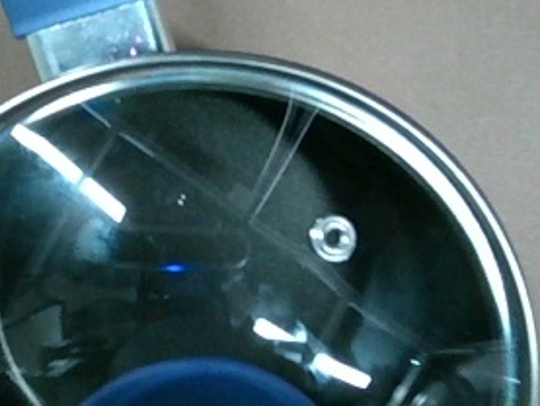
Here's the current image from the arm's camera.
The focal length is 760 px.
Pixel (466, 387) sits 18.8 cm from the camera.
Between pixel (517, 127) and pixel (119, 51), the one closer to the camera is pixel (119, 51).
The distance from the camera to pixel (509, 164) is 26.9 cm.
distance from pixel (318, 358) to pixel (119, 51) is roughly 9.0 cm
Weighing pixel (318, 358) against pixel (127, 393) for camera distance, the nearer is pixel (127, 393).
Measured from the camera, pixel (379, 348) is 19.3 cm away.
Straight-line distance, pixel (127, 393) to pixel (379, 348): 7.2 cm.
